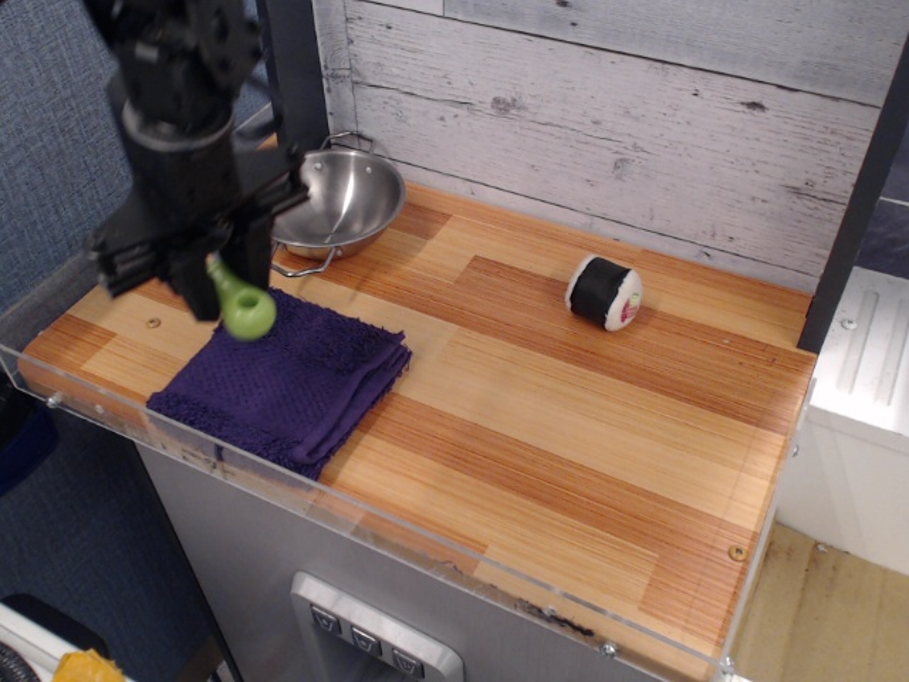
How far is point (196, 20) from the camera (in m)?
0.280
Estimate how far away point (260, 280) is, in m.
0.406
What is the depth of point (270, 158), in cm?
38.0
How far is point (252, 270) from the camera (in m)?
0.398
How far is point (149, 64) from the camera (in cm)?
30.0
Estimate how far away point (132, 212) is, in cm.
35.5
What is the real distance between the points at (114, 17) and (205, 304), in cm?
13.0
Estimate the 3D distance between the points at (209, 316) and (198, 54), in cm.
13.3
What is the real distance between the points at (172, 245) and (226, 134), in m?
0.061
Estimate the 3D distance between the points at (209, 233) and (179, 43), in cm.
9.7
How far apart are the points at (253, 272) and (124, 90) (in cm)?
9.7
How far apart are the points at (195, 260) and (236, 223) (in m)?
0.027
